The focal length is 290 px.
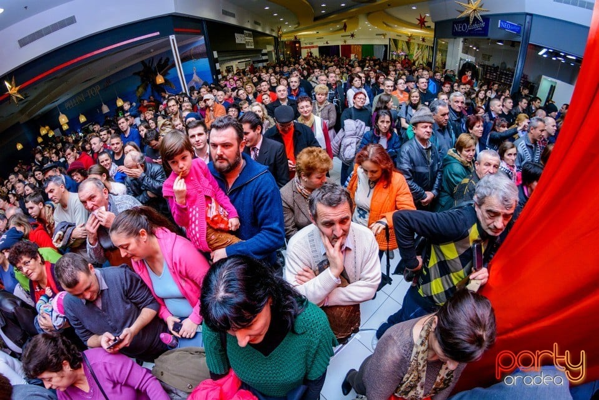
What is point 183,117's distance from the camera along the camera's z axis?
5145 mm

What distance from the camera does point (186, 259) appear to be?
1.74 metres

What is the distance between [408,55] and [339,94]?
1938 centimetres

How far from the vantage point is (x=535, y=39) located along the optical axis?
29.4 ft

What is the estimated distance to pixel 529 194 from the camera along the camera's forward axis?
2197mm

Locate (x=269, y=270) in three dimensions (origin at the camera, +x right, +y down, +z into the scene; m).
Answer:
(-0.12, 0.29, 1.18)

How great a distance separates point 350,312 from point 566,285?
1.03 metres

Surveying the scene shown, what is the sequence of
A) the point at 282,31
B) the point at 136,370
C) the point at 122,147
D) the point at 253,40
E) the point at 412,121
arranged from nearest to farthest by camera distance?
the point at 136,370
the point at 412,121
the point at 122,147
the point at 253,40
the point at 282,31

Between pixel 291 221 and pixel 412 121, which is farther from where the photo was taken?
pixel 412 121

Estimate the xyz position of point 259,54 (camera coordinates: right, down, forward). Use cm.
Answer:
(-262, -960, 1939)

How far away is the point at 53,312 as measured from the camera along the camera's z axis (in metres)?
1.89

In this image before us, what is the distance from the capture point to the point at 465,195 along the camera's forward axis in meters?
2.39

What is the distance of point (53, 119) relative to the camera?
9.91 metres

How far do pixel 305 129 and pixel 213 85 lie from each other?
20.7 feet

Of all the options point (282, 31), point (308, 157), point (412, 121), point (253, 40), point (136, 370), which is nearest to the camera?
point (136, 370)

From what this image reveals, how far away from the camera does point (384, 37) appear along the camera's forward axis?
950 inches

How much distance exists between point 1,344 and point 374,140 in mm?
3713

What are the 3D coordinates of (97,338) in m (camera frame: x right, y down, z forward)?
(-1.24, 0.85, 1.80)

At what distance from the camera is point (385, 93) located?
4547 mm

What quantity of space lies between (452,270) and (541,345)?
1.85 feet

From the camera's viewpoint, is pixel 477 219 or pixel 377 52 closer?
pixel 477 219

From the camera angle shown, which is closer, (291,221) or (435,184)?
(291,221)

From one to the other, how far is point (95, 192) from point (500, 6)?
13014 millimetres
